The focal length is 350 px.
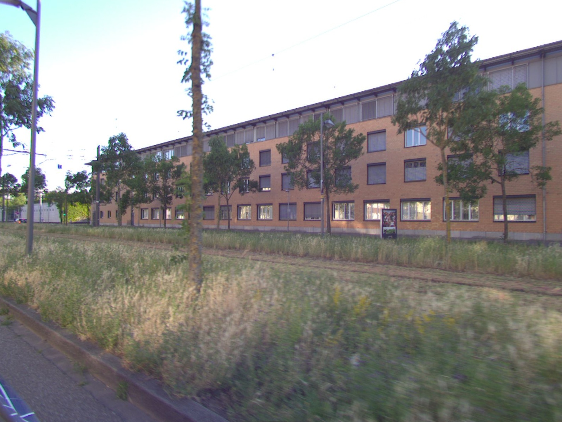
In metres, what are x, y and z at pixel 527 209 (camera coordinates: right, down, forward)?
(18.60, -0.13, 26.72)

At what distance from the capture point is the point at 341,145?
31.0 meters

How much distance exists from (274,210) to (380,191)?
1380 centimetres

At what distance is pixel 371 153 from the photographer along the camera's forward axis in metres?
35.1

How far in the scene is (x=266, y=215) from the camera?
146 ft

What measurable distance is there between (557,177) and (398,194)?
1163 cm

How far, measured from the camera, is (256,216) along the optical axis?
44946 mm

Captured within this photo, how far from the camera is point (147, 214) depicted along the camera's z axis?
63.2 m

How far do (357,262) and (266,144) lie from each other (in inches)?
1323

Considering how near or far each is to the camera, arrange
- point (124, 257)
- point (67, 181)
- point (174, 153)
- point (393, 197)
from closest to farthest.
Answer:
point (124, 257) < point (393, 197) < point (67, 181) < point (174, 153)

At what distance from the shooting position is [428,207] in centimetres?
3180

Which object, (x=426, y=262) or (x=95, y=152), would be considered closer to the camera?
(x=426, y=262)

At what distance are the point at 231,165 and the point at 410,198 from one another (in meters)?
18.9

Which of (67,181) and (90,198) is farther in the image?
(90,198)

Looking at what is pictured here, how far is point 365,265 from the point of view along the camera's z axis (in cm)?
1203

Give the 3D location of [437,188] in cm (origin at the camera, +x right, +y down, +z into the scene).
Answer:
(1366, -193, 3067)

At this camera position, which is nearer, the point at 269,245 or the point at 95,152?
the point at 269,245

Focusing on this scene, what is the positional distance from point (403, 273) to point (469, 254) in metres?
2.63

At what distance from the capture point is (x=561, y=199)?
25.2 meters

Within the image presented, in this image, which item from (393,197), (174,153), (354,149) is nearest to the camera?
(354,149)

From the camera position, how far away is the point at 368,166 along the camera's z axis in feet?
115

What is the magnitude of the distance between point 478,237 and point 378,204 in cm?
908

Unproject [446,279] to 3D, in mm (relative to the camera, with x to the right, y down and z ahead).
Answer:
(4336, 1737, 9240)
